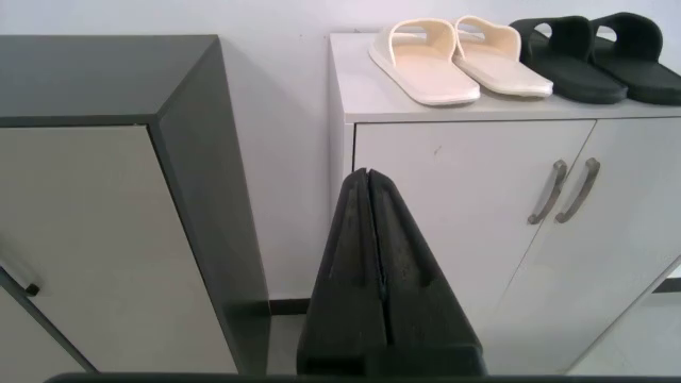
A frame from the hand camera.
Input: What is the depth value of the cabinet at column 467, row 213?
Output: 18.6 in
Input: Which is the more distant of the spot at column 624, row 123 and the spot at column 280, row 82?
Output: the spot at column 280, row 82
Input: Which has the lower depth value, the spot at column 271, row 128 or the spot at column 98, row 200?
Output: the spot at column 98, row 200
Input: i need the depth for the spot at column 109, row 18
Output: 21.4 in
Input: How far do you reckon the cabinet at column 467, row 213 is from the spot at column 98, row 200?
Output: 18.0 in
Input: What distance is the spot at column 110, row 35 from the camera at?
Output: 21.7 in
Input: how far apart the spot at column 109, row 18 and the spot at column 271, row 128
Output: 12.2 in
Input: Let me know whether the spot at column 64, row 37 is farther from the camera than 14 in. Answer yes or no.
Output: yes
